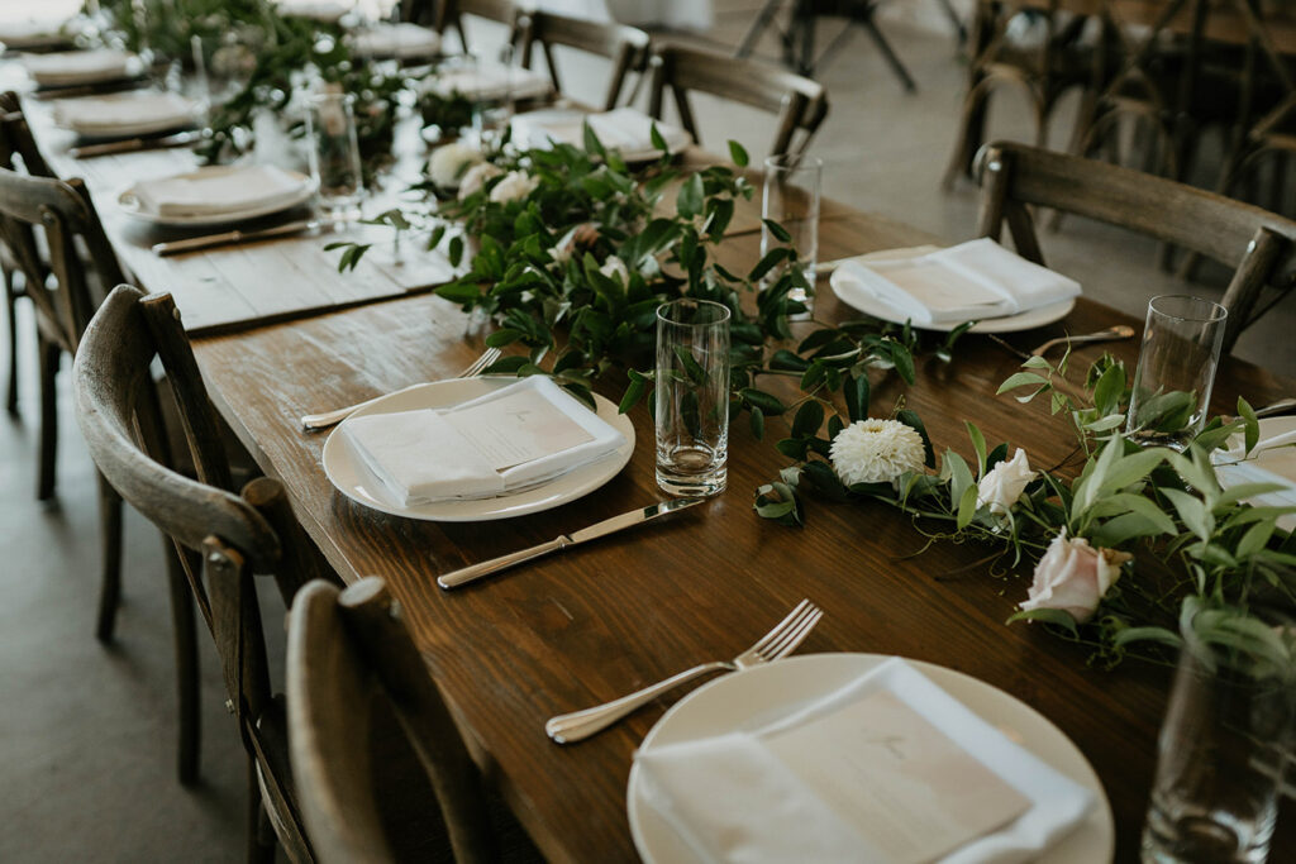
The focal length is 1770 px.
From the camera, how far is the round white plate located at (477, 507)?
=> 1.38m
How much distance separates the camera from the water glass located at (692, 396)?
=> 1.39m
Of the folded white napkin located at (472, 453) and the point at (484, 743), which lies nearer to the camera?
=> The point at (484, 743)
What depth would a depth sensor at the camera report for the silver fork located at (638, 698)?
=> 1.19m
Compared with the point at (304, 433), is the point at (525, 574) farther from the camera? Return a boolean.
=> False
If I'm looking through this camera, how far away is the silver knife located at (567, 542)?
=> 1.35m
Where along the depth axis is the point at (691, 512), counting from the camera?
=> 1.40m
